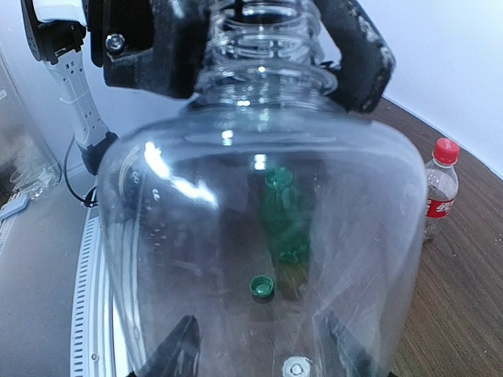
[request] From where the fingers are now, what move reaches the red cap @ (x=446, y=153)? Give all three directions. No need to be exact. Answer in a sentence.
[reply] The fingertips will meet the red cap @ (x=446, y=153) after a gripper-frame move of 210 mm right, 24 mm up and 176 mm forward.
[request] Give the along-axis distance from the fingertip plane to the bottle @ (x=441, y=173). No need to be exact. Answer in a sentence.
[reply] Looking down the gripper's axis, the fingertips are behind the bottle @ (x=441, y=173) by 183 mm.
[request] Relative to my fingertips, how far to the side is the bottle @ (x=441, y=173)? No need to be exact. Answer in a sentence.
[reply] For the fingers to line up with the bottle @ (x=441, y=173), the hand should shift 216 mm right.
